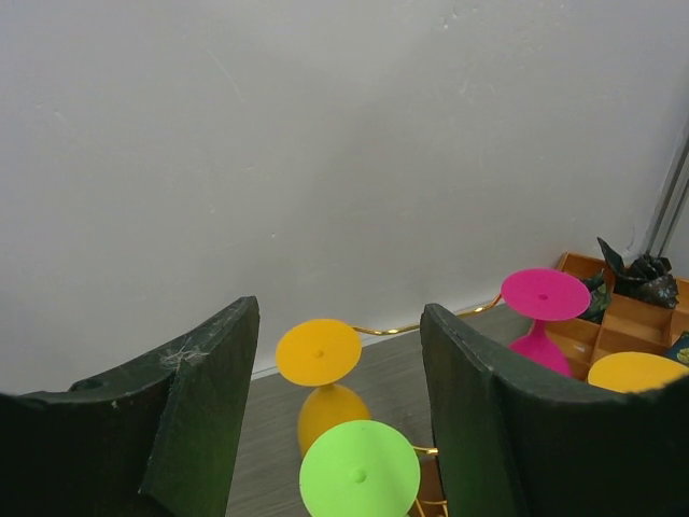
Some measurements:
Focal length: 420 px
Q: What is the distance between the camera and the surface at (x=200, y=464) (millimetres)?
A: It's about 91 millimetres away.
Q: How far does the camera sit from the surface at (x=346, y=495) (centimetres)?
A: About 24.8 centimetres.
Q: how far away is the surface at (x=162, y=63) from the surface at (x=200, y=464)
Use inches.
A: About 17.9 inches.
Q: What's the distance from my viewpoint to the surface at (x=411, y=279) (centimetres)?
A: 69.8 centimetres, roughly.
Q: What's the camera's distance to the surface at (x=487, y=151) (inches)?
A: Somewhere near 23.9 inches.
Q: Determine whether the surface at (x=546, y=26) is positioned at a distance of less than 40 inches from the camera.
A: yes
